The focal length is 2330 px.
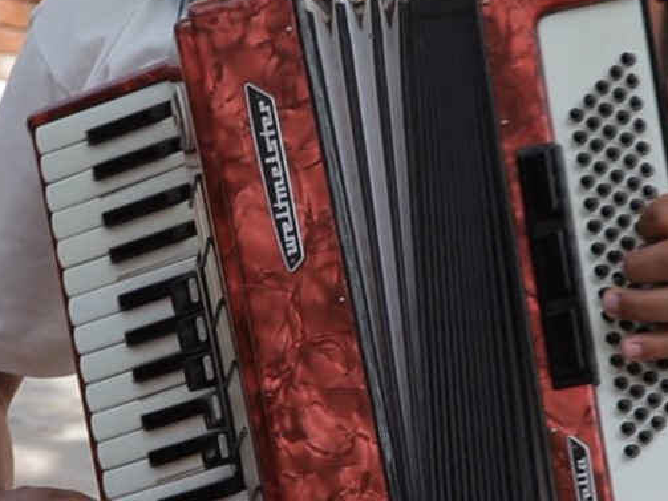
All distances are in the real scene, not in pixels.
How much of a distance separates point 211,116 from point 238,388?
0.76ft

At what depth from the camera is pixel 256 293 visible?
77.2 inches

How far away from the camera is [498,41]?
1.93m

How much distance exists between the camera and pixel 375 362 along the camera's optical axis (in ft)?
6.40

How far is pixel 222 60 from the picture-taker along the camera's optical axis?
1.98 m

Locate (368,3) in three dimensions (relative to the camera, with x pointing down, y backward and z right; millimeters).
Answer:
(-210, -1987, 29)

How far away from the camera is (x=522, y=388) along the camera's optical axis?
6.30 ft

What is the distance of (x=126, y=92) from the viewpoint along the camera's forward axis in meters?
2.01

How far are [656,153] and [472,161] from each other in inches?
6.8

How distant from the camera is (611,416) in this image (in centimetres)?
188

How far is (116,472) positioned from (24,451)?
3802mm

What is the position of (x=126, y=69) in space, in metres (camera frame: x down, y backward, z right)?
(-0.17, -2.15, -0.19)

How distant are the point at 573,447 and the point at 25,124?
61 cm

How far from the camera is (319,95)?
6.49 feet

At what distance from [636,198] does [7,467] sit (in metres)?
0.72

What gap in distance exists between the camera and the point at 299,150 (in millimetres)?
1972

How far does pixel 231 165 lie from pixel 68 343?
379 millimetres

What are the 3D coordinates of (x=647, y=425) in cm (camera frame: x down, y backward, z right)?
(14, -187, 25)
